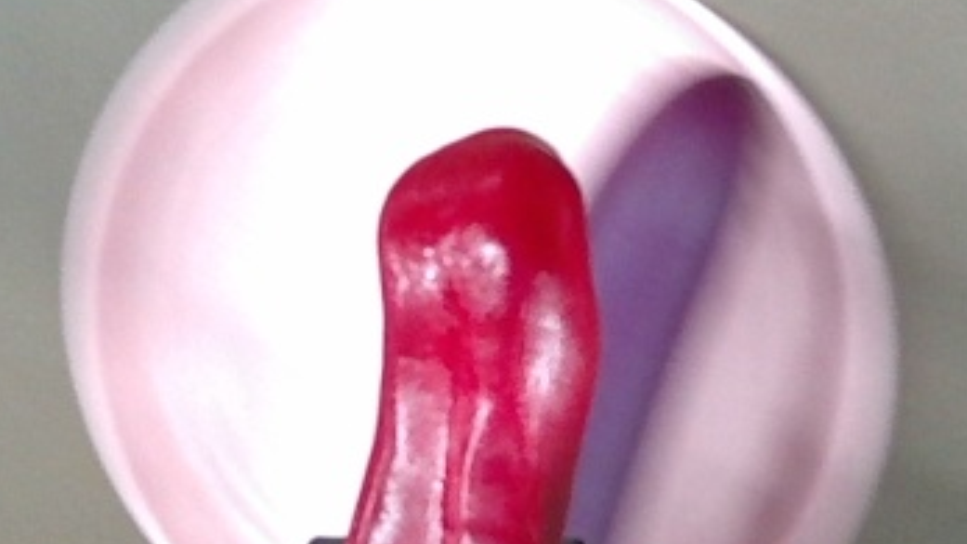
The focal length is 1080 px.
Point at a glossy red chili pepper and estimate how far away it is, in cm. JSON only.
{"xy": [489, 369], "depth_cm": 12.5}
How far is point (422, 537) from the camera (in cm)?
12.6
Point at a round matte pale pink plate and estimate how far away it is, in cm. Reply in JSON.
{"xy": [366, 43], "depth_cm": 26.4}
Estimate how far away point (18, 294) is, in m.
0.310
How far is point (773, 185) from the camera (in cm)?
24.6
